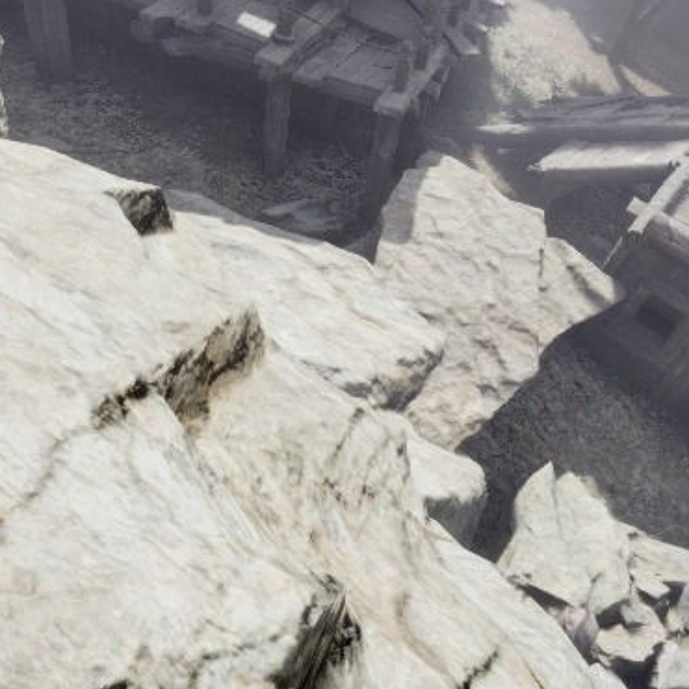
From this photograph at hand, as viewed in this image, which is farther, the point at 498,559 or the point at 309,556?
the point at 498,559

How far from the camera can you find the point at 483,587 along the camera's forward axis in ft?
10.5

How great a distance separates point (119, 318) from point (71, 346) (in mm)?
311

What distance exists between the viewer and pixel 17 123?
1135cm

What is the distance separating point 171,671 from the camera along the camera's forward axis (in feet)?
3.71

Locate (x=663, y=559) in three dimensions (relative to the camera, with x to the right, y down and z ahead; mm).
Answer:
(4516, 3026, 8051)

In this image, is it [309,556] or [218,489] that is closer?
[218,489]

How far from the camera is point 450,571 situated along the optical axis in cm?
276

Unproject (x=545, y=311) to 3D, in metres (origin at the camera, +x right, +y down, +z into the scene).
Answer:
(3.23, -0.54, 9.24)

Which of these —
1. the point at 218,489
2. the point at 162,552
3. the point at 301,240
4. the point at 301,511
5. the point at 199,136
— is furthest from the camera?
the point at 199,136

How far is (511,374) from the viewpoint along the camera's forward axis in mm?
7890

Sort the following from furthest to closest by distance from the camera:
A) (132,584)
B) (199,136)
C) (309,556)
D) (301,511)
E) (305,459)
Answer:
(199,136)
(305,459)
(301,511)
(309,556)
(132,584)

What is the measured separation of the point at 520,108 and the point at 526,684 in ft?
60.4

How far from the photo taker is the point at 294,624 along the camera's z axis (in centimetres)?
136

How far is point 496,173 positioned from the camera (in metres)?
14.9

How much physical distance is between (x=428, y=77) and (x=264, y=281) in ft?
19.3

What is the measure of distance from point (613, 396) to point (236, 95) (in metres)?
10.5

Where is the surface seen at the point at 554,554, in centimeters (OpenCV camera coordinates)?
(261, 258, 717)

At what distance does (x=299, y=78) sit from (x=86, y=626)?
1041cm

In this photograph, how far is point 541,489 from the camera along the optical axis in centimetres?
814

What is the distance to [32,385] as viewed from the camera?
5.44ft

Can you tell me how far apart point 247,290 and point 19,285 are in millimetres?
5317
